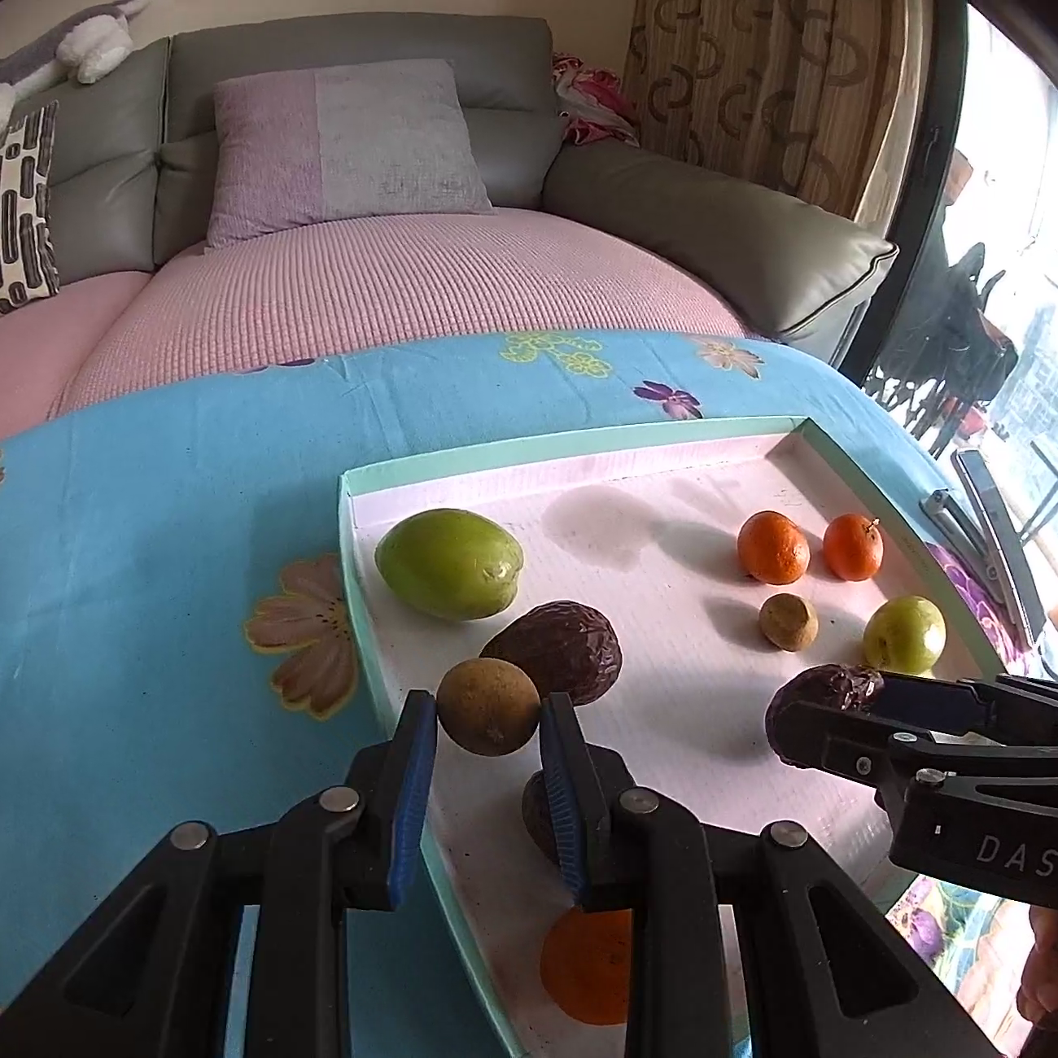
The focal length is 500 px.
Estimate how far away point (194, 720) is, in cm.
14.9
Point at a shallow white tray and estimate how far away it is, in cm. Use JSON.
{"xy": [625, 519], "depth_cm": 22.4}
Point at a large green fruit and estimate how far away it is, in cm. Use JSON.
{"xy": [453, 563], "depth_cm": 16.0}
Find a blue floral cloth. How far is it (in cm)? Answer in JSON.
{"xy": [87, 640], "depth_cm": 16.0}
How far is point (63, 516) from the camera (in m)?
0.195
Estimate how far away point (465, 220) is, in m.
0.536
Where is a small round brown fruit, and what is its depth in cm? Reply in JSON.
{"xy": [489, 706], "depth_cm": 11.7}
